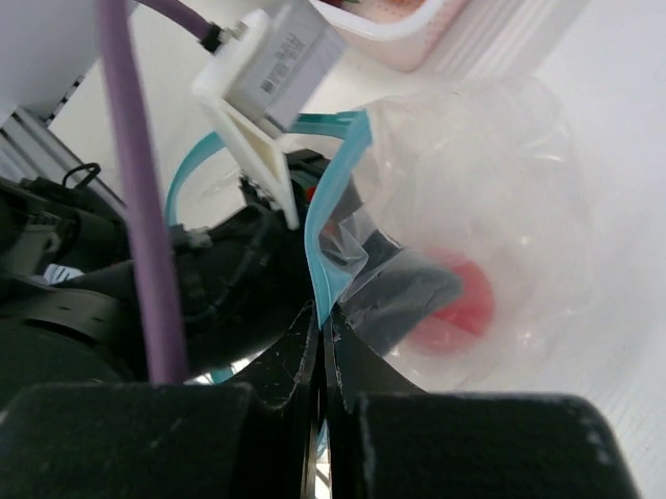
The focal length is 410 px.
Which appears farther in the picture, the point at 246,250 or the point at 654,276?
the point at 654,276

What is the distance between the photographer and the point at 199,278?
152 mm

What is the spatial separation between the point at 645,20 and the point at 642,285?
0.744ft

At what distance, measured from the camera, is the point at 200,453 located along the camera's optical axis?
0.100 ft

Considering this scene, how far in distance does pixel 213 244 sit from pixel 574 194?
0.980ft

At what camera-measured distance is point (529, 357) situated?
1.028ft

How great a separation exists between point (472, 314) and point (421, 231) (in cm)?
8.3

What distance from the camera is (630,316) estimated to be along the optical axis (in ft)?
0.977

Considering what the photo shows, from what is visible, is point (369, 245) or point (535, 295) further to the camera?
point (535, 295)

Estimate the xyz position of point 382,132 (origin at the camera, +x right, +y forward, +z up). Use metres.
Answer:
(0.047, 0.386, 0.114)

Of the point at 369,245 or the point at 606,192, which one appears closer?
the point at 369,245

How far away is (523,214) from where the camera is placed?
0.338m

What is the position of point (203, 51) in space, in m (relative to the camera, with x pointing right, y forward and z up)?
(-0.160, 0.499, 0.249)

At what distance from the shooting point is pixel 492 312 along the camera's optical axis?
0.329 m

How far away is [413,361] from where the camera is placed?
33.5 centimetres

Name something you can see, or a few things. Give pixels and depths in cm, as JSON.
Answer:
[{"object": "teal zip strip", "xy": [336, 198], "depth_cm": 14.1}]

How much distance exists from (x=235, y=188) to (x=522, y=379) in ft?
1.066

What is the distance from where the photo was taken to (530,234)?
333mm
